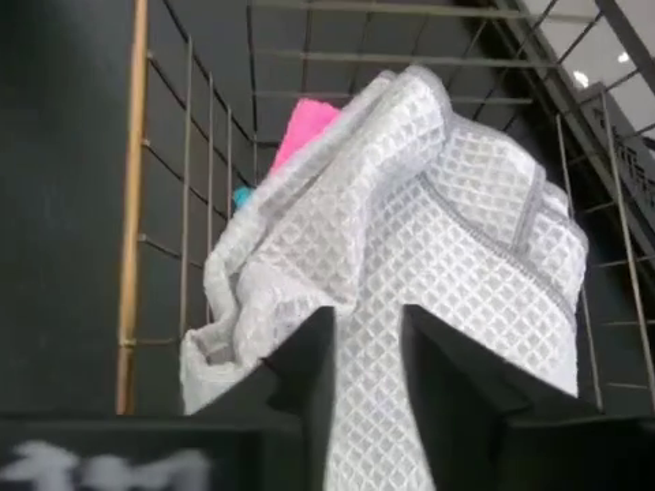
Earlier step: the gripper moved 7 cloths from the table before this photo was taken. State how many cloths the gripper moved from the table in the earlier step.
7 cloths
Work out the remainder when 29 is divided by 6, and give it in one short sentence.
The remainder when 29 is divided by 6 is 5.
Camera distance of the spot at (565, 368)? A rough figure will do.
Maybe 199 mm.
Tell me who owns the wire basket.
I can't tell who owns the wire basket from the photo.
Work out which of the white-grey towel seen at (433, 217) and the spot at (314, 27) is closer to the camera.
Going with the white-grey towel seen at (433, 217).
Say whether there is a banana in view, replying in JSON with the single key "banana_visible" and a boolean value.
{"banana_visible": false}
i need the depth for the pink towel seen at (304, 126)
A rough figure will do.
The depth is 224 mm.
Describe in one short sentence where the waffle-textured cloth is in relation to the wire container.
The waffle-textured cloth is in the wire basket.
